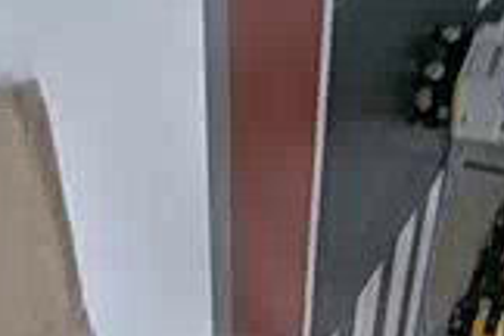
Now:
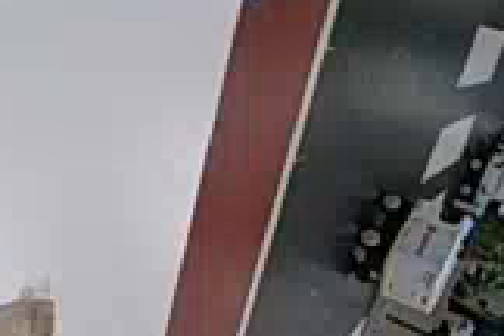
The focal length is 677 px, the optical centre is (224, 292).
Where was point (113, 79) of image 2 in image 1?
out of view
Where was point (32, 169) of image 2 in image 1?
out of view
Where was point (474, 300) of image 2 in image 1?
out of view
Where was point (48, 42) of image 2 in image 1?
out of view
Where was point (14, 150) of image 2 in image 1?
out of view
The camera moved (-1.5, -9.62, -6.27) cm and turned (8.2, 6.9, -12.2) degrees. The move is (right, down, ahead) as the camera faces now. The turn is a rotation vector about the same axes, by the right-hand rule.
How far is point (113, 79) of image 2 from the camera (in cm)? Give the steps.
Same point in image 1: out of view, so can't triangulate
Estimated depth ≈ 42.9 cm
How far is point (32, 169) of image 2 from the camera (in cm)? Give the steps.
Same point in image 1: out of view, so can't triangulate
Estimated depth ≈ 39.9 cm
